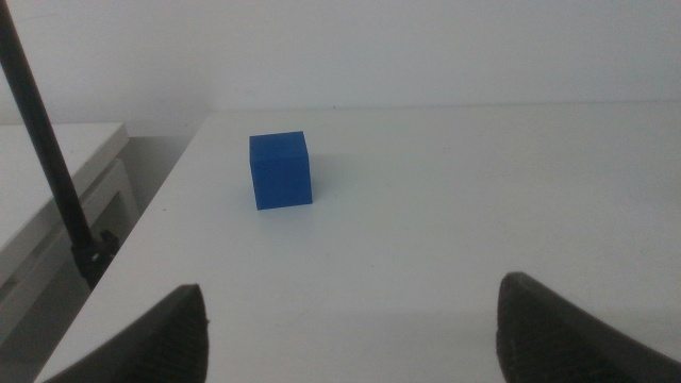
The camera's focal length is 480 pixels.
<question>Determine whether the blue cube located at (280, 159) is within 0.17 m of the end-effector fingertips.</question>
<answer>no</answer>
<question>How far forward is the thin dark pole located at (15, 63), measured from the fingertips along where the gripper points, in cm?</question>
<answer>31.2 cm</answer>
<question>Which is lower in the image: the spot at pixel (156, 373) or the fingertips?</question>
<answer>the spot at pixel (156, 373)</answer>
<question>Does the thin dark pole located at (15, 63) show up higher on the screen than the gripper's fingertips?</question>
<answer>yes</answer>
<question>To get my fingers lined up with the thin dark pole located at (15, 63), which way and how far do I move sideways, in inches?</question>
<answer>left 10.7 in</answer>
